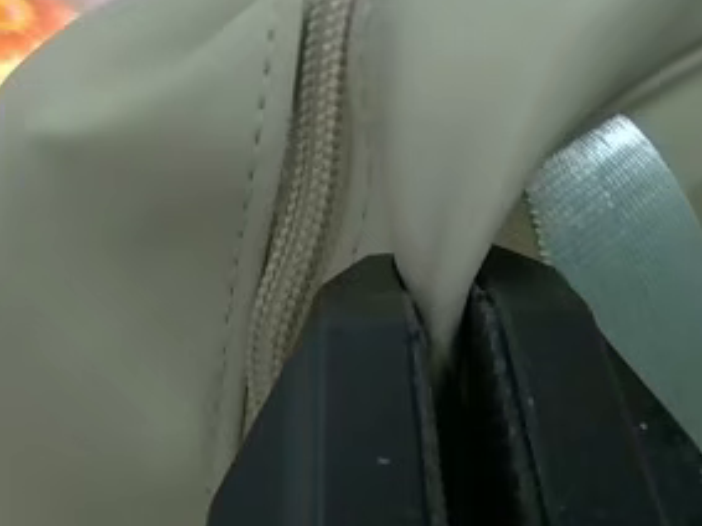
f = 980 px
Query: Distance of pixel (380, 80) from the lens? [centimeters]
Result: Pixel (380, 80) sits about 10.0 cm away.
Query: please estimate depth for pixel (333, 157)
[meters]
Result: Maybe 0.102 m.
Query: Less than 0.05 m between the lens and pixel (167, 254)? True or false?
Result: False.
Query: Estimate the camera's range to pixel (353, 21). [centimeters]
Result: Depth: 10.4 cm.
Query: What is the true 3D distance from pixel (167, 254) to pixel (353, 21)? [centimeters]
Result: Looks like 3.4 cm.
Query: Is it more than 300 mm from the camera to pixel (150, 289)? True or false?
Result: False.
